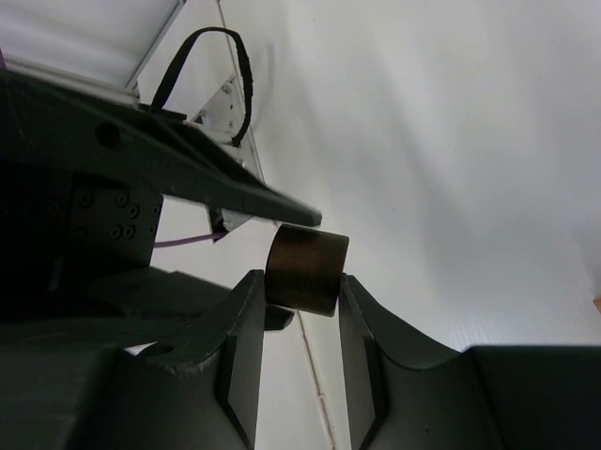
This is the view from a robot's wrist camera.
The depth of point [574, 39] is 251 millimeters.
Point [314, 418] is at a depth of 404 millimeters.
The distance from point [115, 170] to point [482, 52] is 295 millimeters.
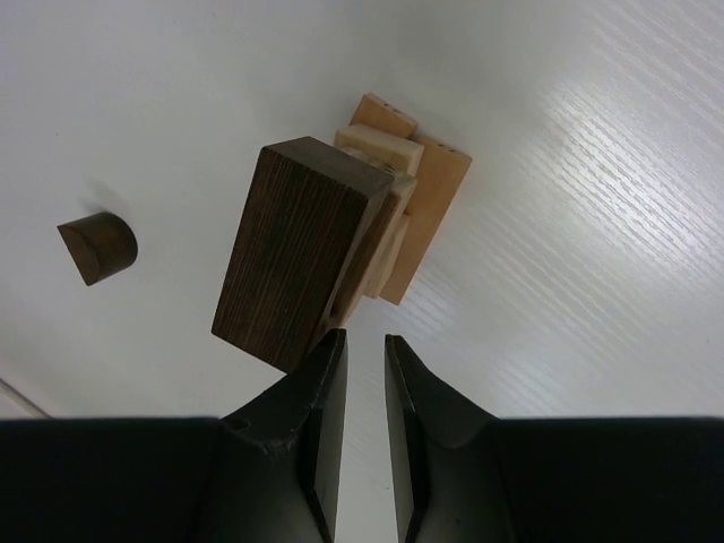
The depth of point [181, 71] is 212 millimeters.
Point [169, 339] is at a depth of 282 millimeters.
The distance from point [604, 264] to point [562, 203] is 33 millimeters.
